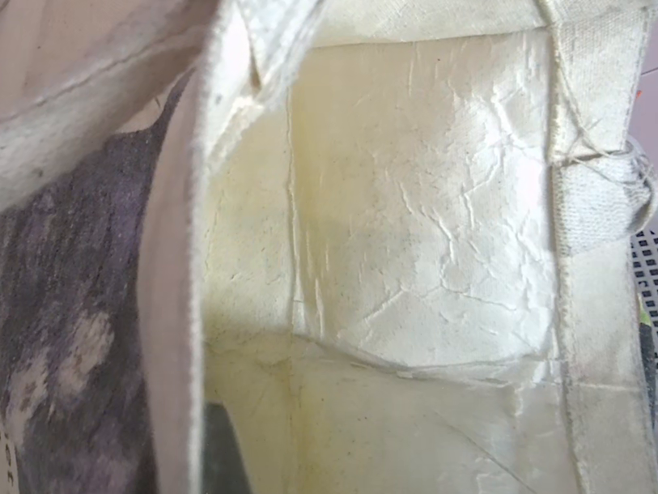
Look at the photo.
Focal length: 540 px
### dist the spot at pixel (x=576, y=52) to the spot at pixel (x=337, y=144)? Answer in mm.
108 mm

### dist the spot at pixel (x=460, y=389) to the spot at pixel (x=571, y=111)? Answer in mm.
134 mm

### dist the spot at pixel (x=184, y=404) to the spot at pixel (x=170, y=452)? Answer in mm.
6 mm

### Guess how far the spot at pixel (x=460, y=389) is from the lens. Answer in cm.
30.7 cm

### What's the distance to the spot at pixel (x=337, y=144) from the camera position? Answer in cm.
28.9 cm

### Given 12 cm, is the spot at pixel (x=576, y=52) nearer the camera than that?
no

